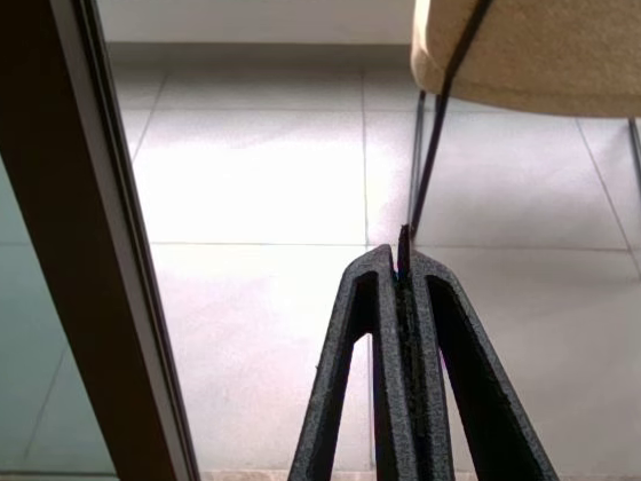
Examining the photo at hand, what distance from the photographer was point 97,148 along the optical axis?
707 mm

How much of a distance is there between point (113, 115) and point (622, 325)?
115.8 centimetres

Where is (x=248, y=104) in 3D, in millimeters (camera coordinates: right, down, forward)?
(-205, -381, 2192)

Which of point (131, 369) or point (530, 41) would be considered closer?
point (131, 369)

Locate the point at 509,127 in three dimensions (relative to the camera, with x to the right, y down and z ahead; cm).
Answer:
(51.8, -30.3, 207.9)

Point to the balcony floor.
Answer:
(240, 178)

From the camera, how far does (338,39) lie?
2.31m

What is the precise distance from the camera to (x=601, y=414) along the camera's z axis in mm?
1333

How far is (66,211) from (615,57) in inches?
41.33

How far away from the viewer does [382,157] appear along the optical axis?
1.98 metres

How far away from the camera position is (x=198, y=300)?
1585 mm

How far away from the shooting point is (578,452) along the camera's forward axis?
4.156ft

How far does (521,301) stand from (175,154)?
3.220 ft

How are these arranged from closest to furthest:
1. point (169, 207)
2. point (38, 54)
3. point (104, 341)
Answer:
point (38, 54), point (104, 341), point (169, 207)

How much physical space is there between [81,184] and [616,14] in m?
1.00

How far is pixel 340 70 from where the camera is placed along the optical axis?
7.669 feet

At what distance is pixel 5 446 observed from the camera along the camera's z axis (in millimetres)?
1055

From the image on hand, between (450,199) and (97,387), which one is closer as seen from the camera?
(97,387)
